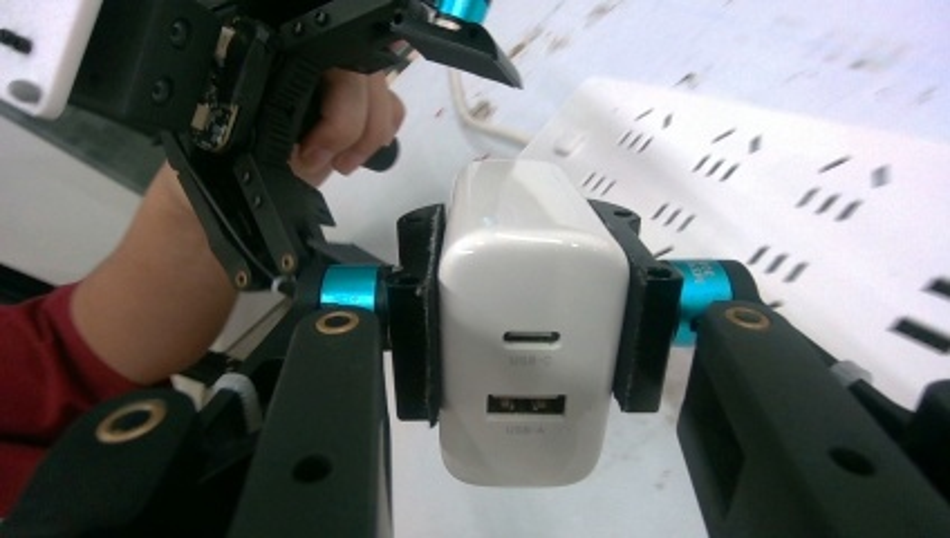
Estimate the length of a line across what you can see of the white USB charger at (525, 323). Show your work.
Physical span ≈ 3.3 cm
Edges: (441, 319), (622, 329)
Apparent span = √((622 − 441)² + (329 − 319)²) = 181 px
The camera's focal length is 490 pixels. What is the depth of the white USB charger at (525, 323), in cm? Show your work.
Depth = focal length × physical span / apparent span = 490 × 3.3 / 181 = 8.9 cm
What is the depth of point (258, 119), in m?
0.179
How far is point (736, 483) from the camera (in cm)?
6.5
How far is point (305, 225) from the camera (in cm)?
18.5
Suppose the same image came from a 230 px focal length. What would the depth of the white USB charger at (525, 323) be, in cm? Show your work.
Depth = focal length × physical span / apparent span = 230 × 3.3 / 181 = 4.2 cm
